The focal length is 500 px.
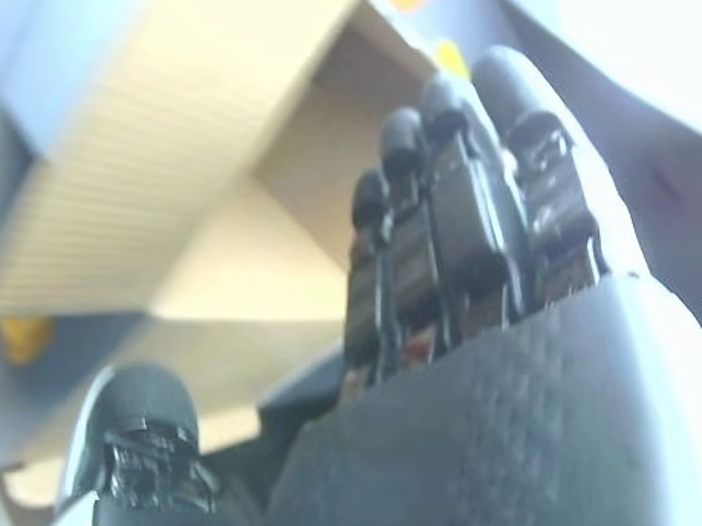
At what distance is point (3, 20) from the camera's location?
0.249m

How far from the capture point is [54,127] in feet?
0.793

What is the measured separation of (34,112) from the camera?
0.826 ft

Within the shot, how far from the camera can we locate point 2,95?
0.886 feet
